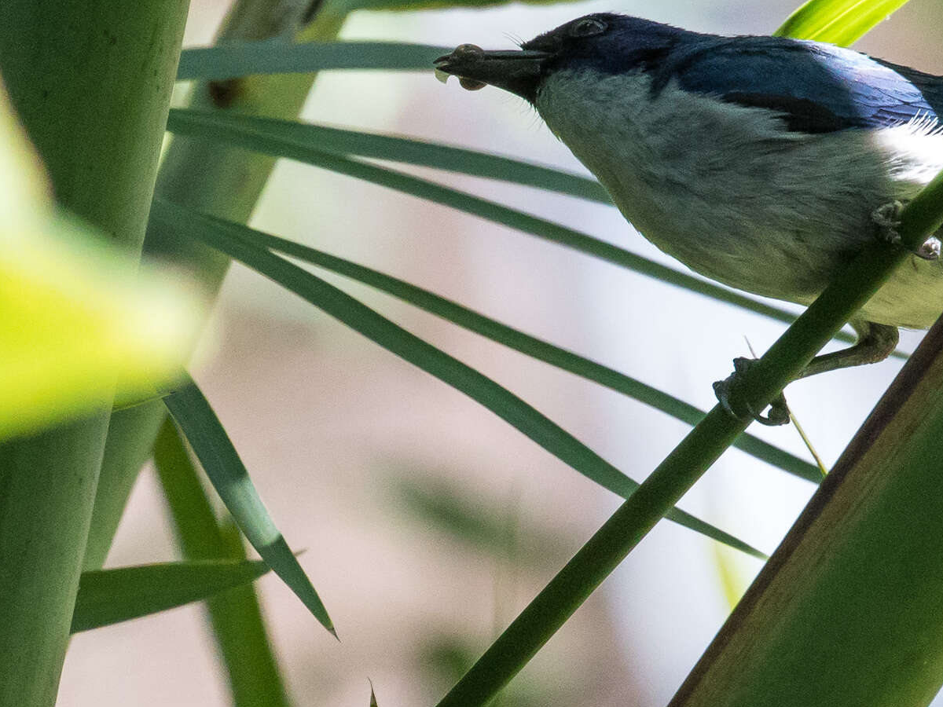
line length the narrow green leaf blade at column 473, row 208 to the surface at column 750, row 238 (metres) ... 0.05
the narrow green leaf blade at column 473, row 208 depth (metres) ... 0.26
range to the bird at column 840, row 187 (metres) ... 0.29
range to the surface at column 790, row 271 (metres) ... 0.29
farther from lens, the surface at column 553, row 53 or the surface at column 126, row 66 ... surface at column 553, row 53
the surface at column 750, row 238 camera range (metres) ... 0.29
